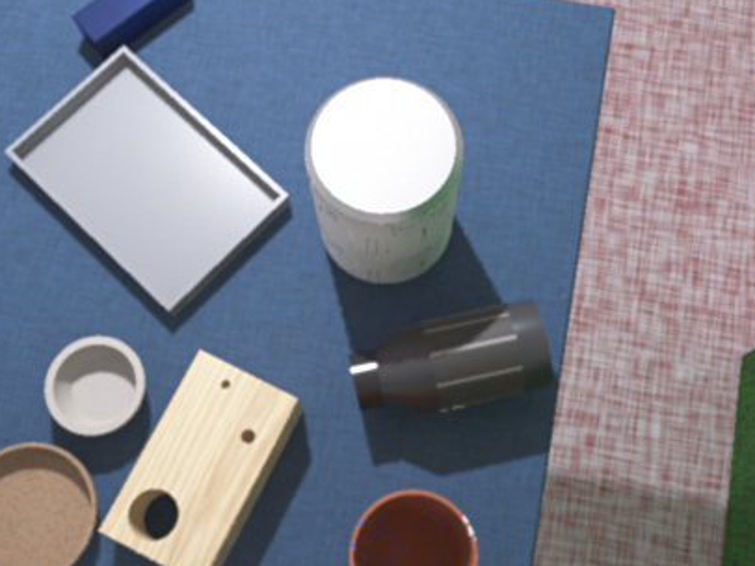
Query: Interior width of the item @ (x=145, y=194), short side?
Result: 8.6cm
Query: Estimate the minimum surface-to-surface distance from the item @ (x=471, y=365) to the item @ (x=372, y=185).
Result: 2.9cm
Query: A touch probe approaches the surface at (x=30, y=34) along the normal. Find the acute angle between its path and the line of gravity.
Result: 0 degrees
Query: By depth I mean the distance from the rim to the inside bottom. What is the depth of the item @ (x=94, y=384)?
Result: 1.6cm
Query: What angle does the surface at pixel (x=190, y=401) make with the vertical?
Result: 90 degrees
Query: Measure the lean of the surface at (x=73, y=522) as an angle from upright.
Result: 90 degrees
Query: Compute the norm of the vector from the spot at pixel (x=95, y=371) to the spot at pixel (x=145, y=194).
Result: 10.4cm
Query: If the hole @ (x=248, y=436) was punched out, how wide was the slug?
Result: 0.7cm
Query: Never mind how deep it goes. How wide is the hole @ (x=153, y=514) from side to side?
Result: 2.5cm
